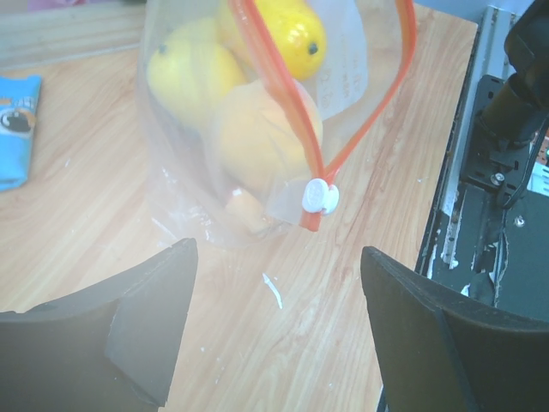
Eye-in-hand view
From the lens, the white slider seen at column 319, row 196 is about 149 mm away.
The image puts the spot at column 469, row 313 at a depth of 75 mm.
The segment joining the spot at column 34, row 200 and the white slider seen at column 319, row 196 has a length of 295 mm.
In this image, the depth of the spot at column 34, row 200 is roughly 310 mm.
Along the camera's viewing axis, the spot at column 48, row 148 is 341 mm out.
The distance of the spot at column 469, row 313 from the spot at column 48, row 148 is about 396 mm.
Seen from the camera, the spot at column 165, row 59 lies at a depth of 224 mm.
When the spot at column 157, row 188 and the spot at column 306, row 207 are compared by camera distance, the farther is the spot at column 157, row 188.
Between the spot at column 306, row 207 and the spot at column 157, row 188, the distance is 219 mm.
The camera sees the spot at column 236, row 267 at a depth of 297 mm.
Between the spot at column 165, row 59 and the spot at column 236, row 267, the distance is 173 mm.
